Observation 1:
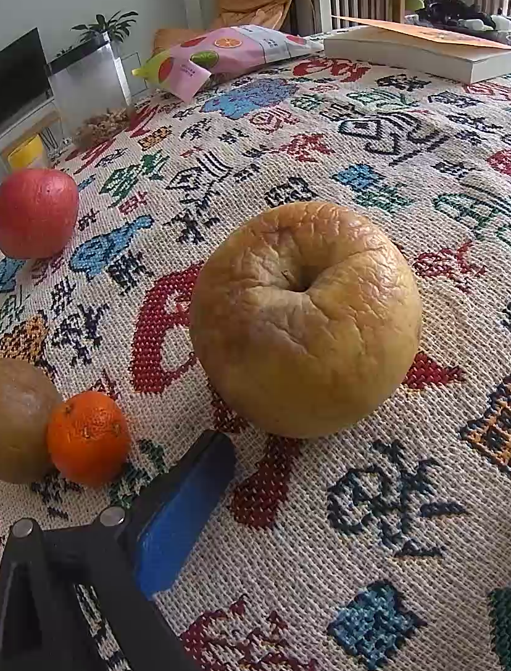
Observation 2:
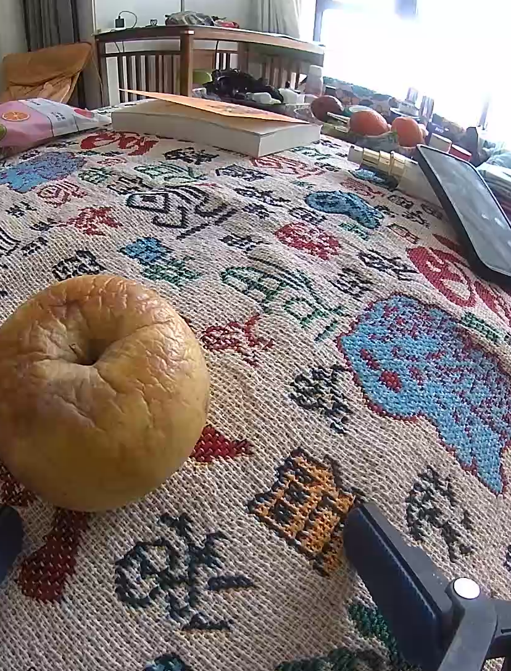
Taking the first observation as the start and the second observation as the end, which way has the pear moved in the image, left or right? left
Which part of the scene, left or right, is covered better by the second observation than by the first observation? right
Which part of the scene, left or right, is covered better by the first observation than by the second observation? left
